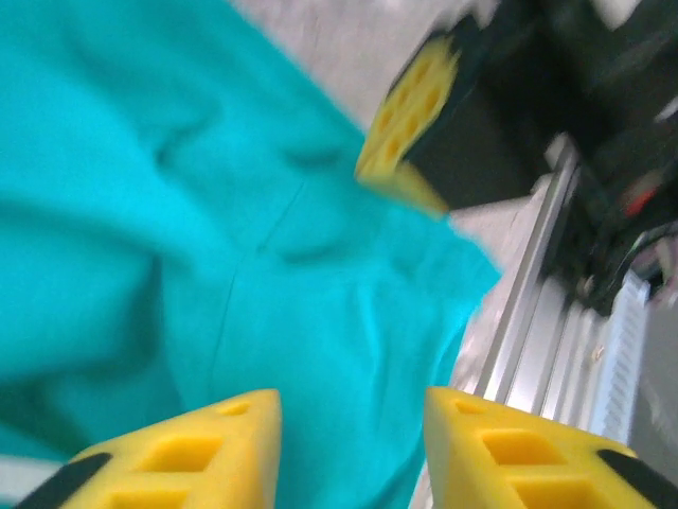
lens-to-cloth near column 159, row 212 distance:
18.5 cm.
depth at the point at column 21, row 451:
14.6 cm.
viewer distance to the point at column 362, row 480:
19.6 cm.
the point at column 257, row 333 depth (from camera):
19.6 cm.
